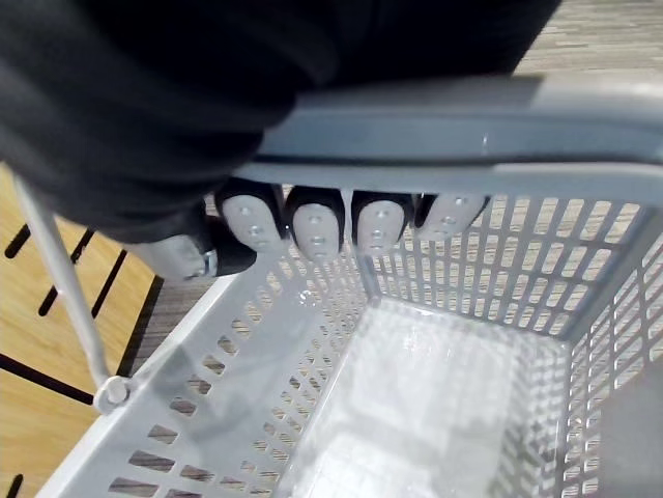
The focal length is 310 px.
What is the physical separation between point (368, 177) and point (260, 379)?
0.200 metres

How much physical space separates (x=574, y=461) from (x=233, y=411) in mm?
250

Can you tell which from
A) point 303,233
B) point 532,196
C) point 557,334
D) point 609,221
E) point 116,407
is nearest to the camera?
point 532,196

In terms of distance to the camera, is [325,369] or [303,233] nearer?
[303,233]

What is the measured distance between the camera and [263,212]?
83 millimetres

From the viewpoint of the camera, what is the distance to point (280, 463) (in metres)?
0.268

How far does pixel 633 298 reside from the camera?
7.91 inches

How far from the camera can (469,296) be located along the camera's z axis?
1.019ft

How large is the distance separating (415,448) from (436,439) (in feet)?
0.068

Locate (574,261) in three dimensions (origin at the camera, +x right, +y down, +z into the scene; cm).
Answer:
(19.1, 0.0, 23.5)

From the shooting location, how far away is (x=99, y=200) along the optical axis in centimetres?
6.0

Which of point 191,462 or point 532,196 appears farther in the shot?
point 191,462

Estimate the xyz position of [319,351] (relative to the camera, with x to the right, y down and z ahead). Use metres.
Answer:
(-0.004, 0.086, 0.297)

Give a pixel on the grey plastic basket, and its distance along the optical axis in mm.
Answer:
(259,354), 221 mm

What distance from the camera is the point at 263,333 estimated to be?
0.730ft

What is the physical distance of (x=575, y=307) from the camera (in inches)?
10.13

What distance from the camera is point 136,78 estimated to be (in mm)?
43

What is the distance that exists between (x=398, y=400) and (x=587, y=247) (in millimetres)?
204
